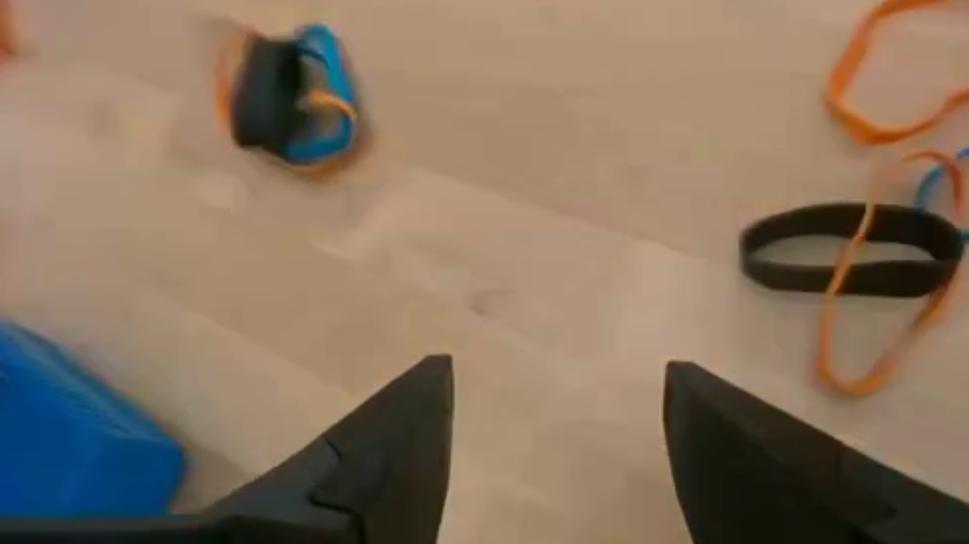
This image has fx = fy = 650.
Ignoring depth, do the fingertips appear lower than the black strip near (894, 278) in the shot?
yes
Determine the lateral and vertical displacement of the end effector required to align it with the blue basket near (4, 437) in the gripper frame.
left: 24.9 centimetres, then down: 12.5 centimetres
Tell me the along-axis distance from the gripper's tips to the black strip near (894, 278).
8.3 centimetres
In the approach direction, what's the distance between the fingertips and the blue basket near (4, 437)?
16.2 centimetres
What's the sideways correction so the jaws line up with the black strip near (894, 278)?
right: 10.7 centimetres
